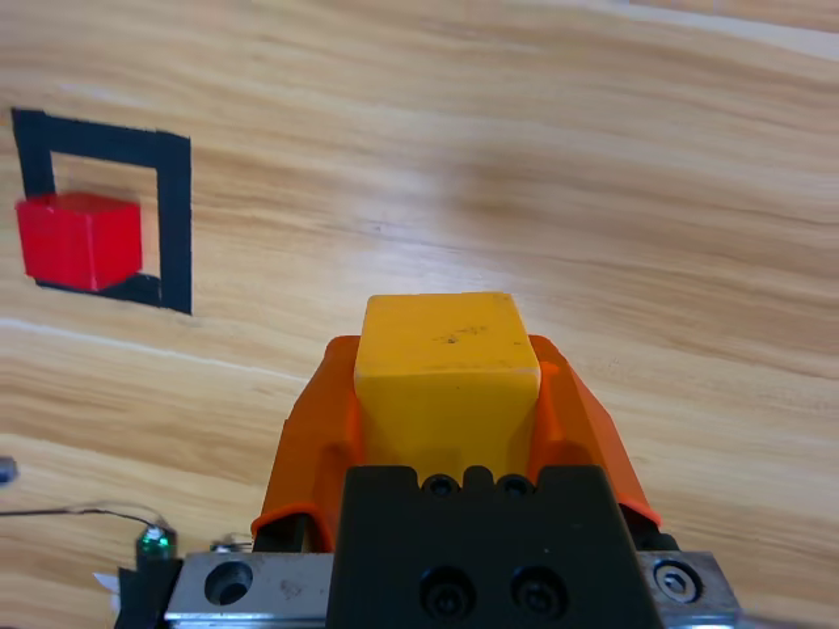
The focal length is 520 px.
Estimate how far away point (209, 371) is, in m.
0.322
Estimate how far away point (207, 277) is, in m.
0.298
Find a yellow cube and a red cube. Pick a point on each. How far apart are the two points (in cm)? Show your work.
Yellow cube: at (447, 366), depth ≈ 11.6 cm
Red cube: at (80, 236), depth ≈ 25.2 cm
Offset across the image ≈ 18.2 cm
Depth offset = 25.2 - 11.6 = 13.6 cm
Distance = √(offset across the image² + depth offset²) = √(18.2² + 13.6²) = 22.7 cm
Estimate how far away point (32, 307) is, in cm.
32.1
